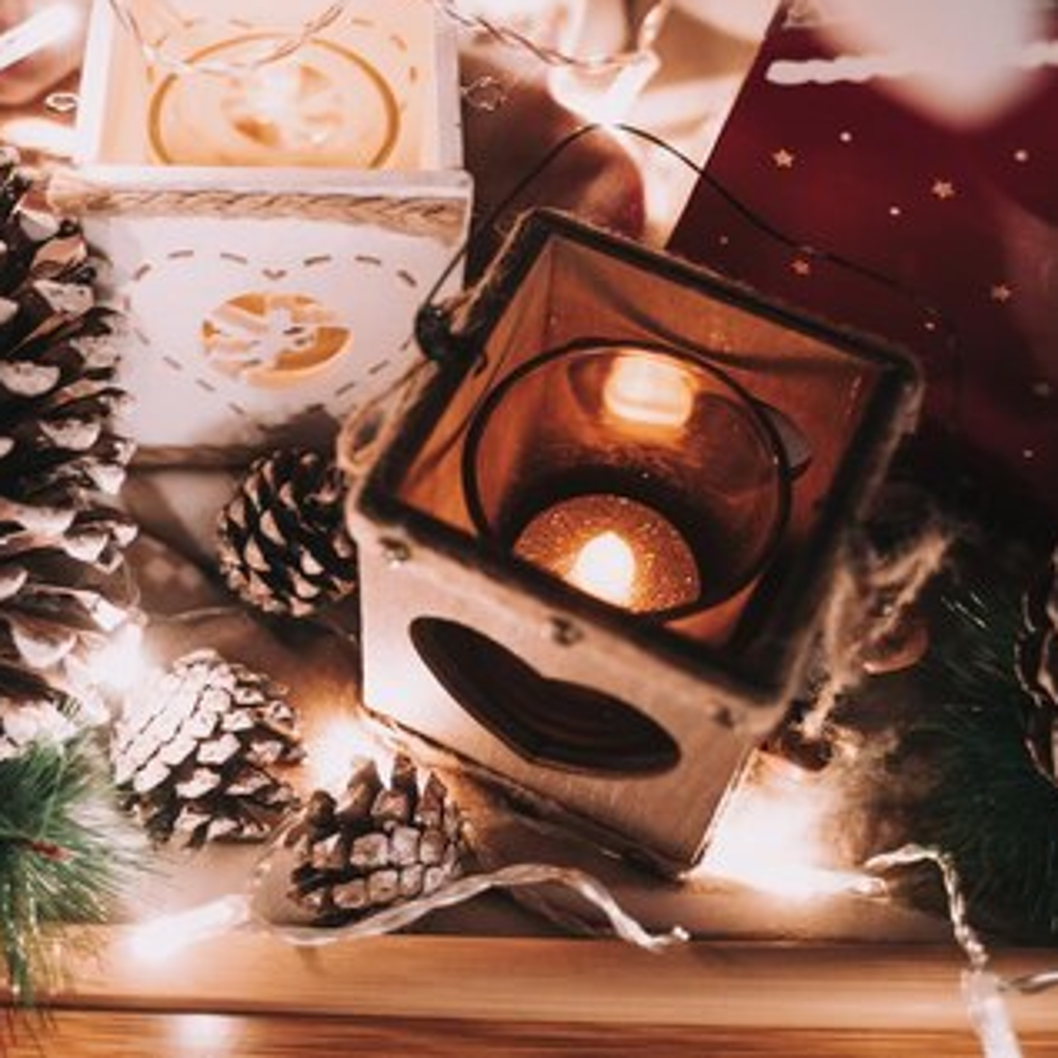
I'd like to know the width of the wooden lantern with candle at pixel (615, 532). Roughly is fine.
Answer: about 83mm
